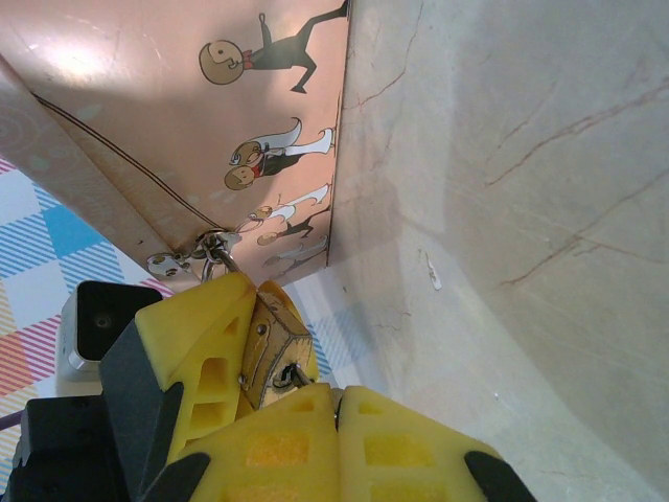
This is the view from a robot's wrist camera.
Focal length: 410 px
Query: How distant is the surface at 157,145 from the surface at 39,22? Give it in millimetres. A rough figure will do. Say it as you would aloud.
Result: forty-one millimetres
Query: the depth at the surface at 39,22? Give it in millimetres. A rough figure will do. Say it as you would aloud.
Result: seventy-five millimetres
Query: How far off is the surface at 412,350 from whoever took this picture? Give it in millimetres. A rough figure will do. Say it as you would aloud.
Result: one hundred sixty-seven millimetres
